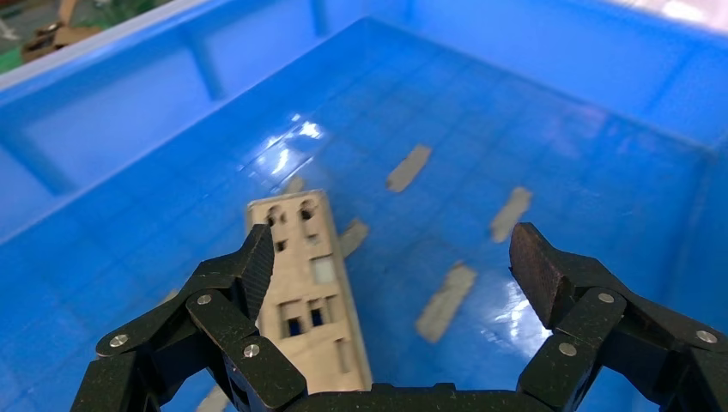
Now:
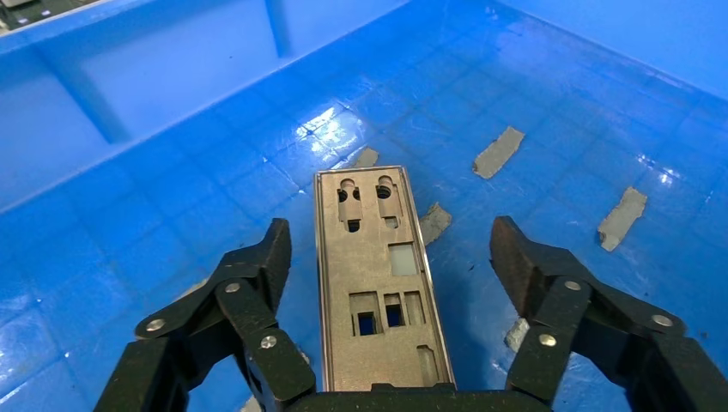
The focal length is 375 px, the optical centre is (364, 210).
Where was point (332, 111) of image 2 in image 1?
[264, 145]
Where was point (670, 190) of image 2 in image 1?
[549, 186]
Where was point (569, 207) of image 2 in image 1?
[468, 209]
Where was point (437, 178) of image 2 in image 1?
[356, 196]
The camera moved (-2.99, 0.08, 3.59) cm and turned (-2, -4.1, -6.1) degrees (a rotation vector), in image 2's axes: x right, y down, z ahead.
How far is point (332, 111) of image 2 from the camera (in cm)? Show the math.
In image 1: (264, 145)
Lens distortion: small
Corrected for the turn = (264, 145) rotated by (2, 4.1, 6.1) degrees = (300, 124)
Shift in x = 300 - 332 = -32 px
Pixels from centre = 300 - 364 = -64 px
Depth = (focal length * move right - pixels from centre * move ahead) / shift = (375 * (-2.99) - (-64) * 3.59) / (-32) = (-1121.25 - (-229.76)) / (-32) = -891.49 / (-32) = 27.9 cm
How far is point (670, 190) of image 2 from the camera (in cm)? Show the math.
In image 1: (549, 186)
Lens distortion: small
Corrected for the turn = (549, 186) rotated by (2, 4.1, 6.1) degrees = (586, 194)
Shift in x = 586 - 670 = -84 px
Pixels from centre = 586 - 364 = 222 px
Depth = (focal length * move right - pixels from centre * move ahead) / shift = (375 * (-2.99) - 222 * 3.59) / (-84) = (-1121.25 - 796.98) / (-84) = -1918.23 / (-84) = 22.8 cm
